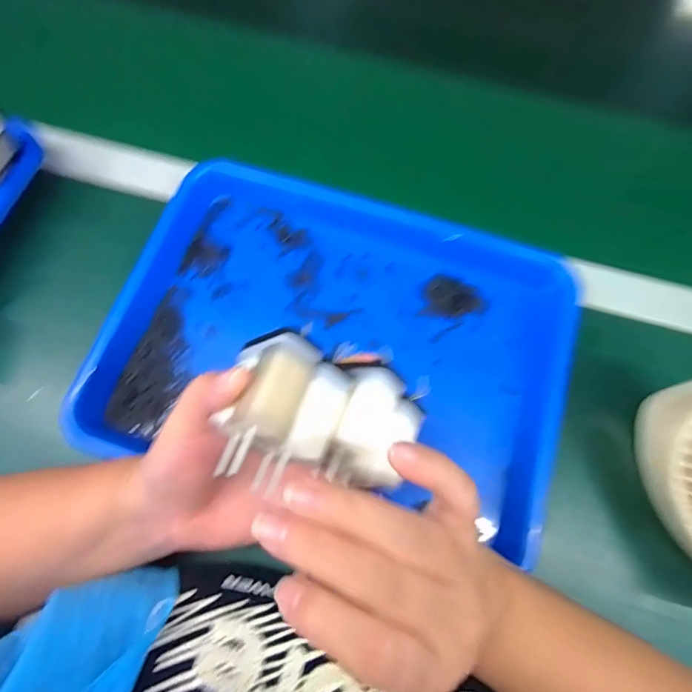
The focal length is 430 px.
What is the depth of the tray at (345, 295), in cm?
32.7
